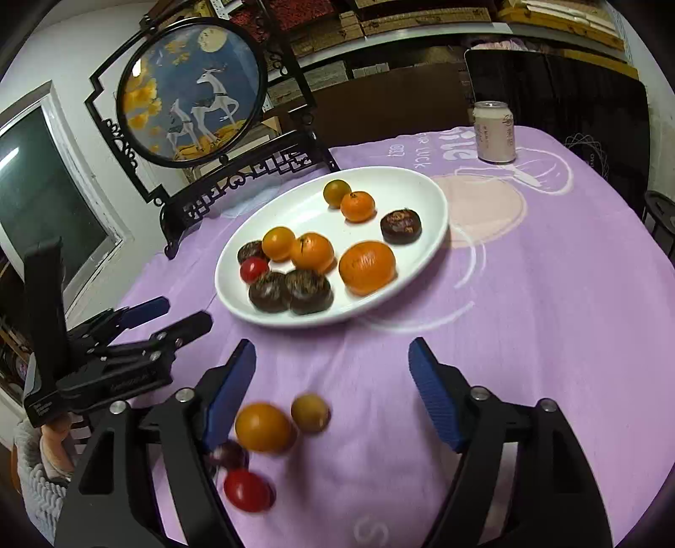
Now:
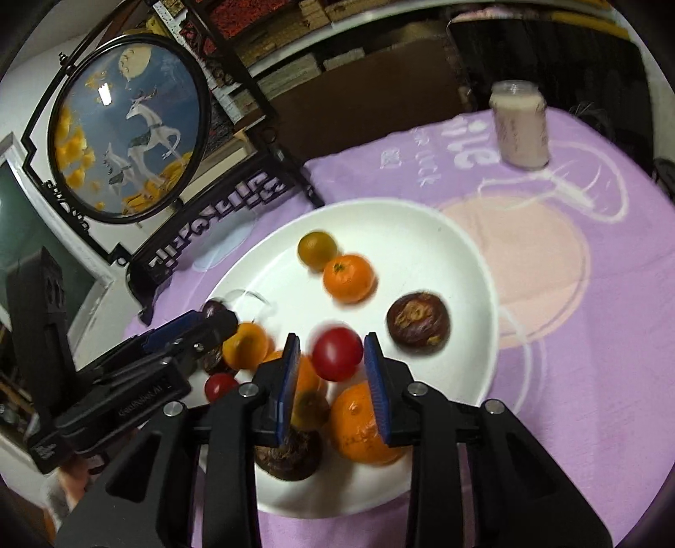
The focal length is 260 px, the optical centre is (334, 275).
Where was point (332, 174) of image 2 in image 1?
[350, 157]
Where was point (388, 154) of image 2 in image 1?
[395, 147]
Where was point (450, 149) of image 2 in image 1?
[442, 148]
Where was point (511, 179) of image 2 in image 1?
[482, 168]
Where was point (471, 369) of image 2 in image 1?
[431, 241]
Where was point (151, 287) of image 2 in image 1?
[180, 228]
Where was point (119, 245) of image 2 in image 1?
[161, 186]
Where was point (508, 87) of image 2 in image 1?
[488, 103]
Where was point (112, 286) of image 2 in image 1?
[122, 243]
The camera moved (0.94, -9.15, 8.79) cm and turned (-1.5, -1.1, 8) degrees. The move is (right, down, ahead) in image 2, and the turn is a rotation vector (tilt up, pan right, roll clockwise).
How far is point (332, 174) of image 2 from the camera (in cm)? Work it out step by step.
Same point in image 1: (350, 157)
Lens distortion: too large to triangulate
Depth by eye ≈ 38.2 cm
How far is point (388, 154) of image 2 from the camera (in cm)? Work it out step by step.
Same point in image 1: (395, 147)
Lens distortion: too large to triangulate
Depth by eye ≈ 35.1 cm
